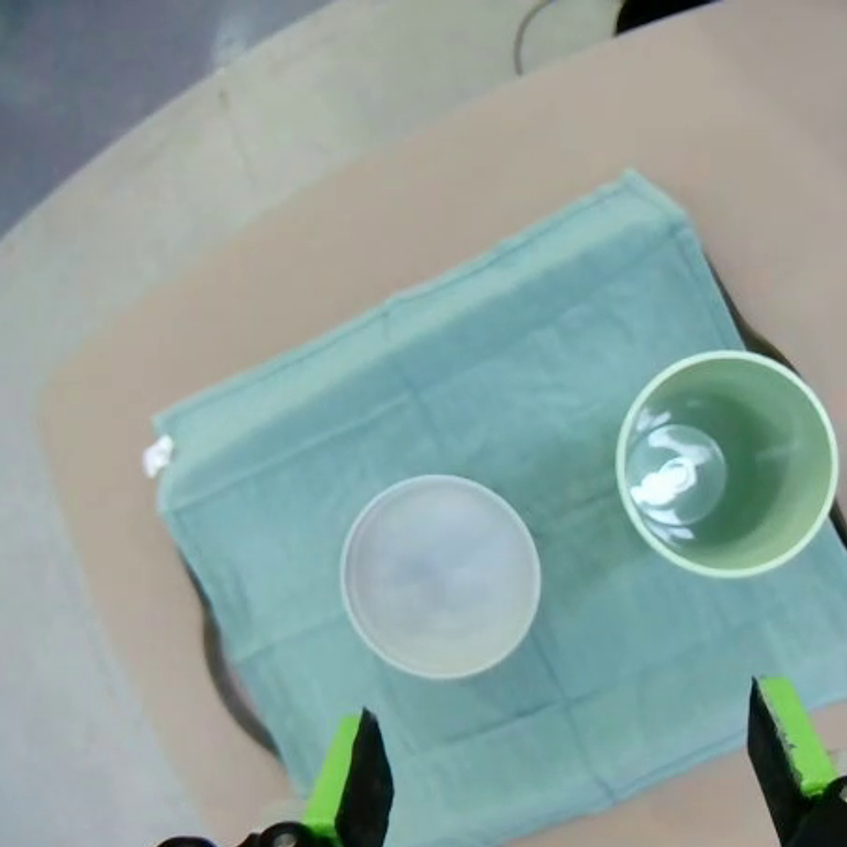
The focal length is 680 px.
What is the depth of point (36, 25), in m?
1.238
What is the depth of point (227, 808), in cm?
40.1
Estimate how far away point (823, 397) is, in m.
0.430
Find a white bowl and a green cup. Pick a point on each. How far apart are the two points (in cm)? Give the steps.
White bowl: pixel (438, 561), depth ≈ 39.4 cm
Green cup: pixel (728, 449), depth ≈ 39.1 cm
Difference across the image ≈ 18.4 cm
Depth difference = 39.4 − 39.1 = 0.3 cm
Total distance = √(difference across the image² + depth difference²) = √(18.4² + 0.3²) = 18.4 cm
